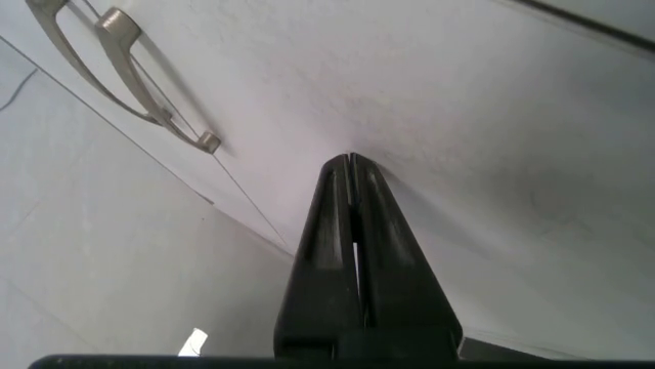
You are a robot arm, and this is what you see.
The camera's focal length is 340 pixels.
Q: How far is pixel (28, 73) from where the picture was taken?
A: It's 1.062 m away.
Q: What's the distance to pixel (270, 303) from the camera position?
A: Close to 0.760 m.
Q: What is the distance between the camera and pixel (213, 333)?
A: Somewhere near 0.752 m.
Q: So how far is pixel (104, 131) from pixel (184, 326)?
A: My estimate is 0.605 m.
